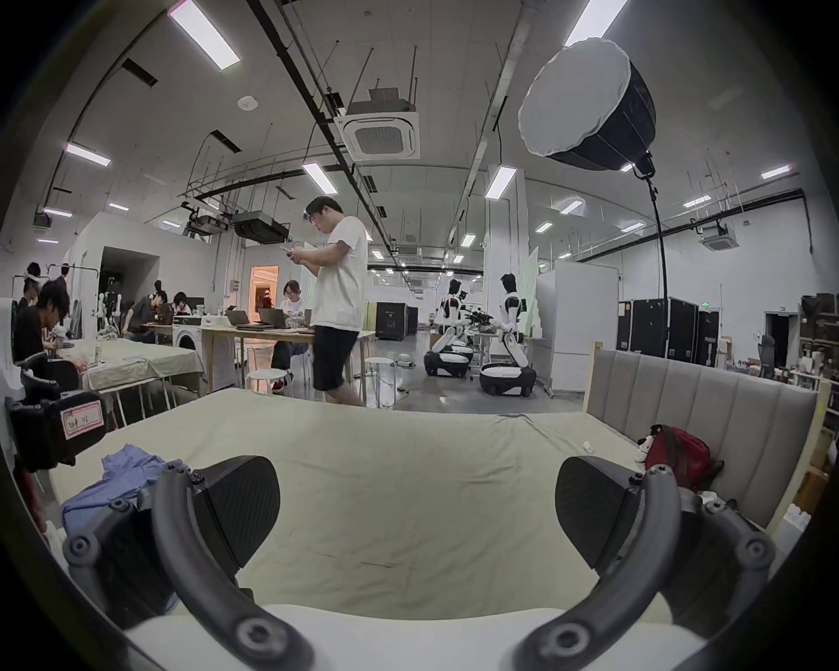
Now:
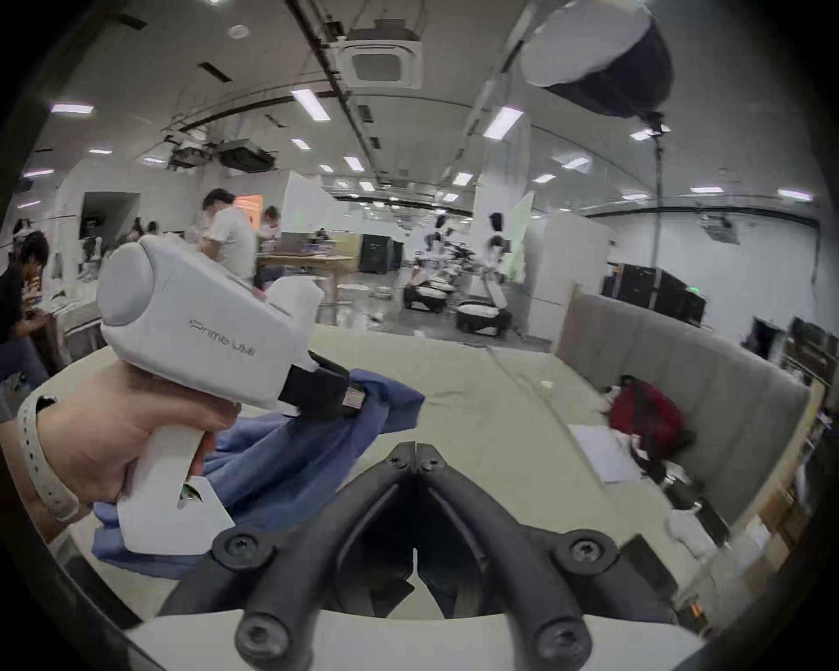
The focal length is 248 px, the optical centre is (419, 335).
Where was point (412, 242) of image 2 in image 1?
[425, 305]
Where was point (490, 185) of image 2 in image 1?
[496, 244]
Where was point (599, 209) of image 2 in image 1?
[601, 248]
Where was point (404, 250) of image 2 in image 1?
[419, 314]
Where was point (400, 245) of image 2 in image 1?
[414, 310]
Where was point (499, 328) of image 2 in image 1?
[525, 387]
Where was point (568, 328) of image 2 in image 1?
[595, 386]
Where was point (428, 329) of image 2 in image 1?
[454, 394]
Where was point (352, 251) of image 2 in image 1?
[368, 319]
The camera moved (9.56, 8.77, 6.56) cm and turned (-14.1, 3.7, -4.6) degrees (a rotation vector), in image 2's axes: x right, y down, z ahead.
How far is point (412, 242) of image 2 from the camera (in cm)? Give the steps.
Same point in image 1: (425, 305)
Lens distortion: small
Without the rotation = (425, 305) rotated by (14.1, -3.7, 4.6) degrees = (414, 240)
Disparity in x = 414 - 412 = 2 px, too small to triangulate
Estimated depth ≈ 780.2 cm
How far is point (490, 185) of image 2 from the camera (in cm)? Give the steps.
Same point in image 1: (496, 244)
Lens distortion: too large to triangulate
Estimated depth ≈ 507.5 cm
